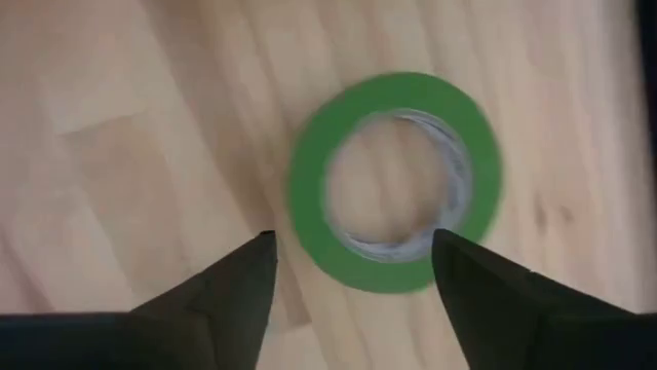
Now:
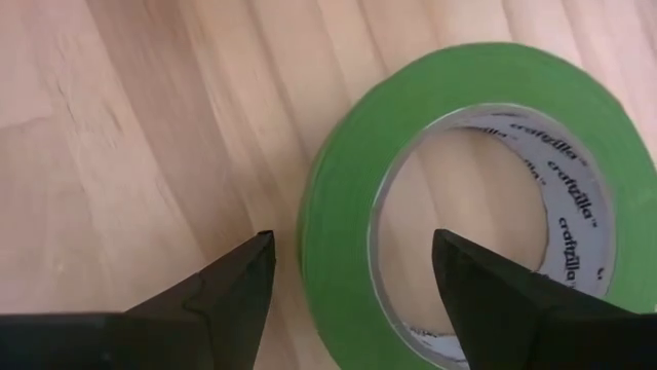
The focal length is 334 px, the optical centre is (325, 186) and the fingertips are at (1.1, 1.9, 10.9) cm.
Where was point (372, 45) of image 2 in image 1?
[332, 56]
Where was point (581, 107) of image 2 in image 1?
[457, 112]
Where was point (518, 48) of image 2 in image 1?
[425, 77]
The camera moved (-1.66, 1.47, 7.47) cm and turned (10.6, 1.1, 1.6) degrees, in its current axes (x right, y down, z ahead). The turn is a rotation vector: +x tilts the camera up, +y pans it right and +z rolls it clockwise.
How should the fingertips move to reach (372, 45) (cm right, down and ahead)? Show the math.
In image 1: (332, 56)
Lens distortion: small
With the camera's turn undone = (332, 56) rotated by (-10.6, -1.1, -1.6) degrees = (323, 123)
Shift in y = 123 − 45 = 78 px
Pixels from centre = 123 − 186 = -63 px
Depth = (focal length × move down − pixels from centre × move ahead) ÷ shift = (334 × 1.47 − (-63) × 7.47) ÷ 78 = (490.98 − (-470.61)) ÷ 78 = 961.59 ÷ 78 = 12.3 cm
Right of the camera = (x − centre x) × depth ÷ focal length = (372 − 325) × 12.3 ÷ 334 = 1.7 cm
Down from the camera = (y − centre y) × depth ÷ focal length = (45 − 186) × 12.3 ÷ 334 = -5.2 cm
Offset = (right, down, depth) − fingertips = (1.7, -5.2, 12.3) − (1.1, 1.9, 10.9) = (0.6, -7.1, 1.4) cm
Between the fingers? no
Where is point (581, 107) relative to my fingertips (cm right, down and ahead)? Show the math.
In image 1: (457, 112)
Lens distortion: small
With the camera's turn undone = (457, 112) rotated by (-10.6, -1.1, -1.6) degrees = (445, 172)
Shift in x = 445 − 581 = -136 px
Pixels from centre = 445 − 325 = 120 px
Depth = (focal length × move right − pixels from centre × move ahead) ÷ shift = (334 × (-1.66) − 120 × 7.47) ÷ (-136) = (-554.44 − 896.4) ÷ (-136) = -1450.84 ÷ (-136) = 10.7 cm
Right of the camera = (x − centre x) × depth ÷ focal length = (581 − 325) × 10.7 ÷ 334 = 8.2 cm
Down from the camera = (y − centre y) × depth ÷ focal length = (107 − 186) × 10.7 ÷ 334 = -2.5 cm
Offset = (right, down, depth) − fingertips = (8.2, -2.5, 10.7) − (1.1, 1.9, 10.9) = (7.1, -4.4, -0.2) cm
Between the fingers? no
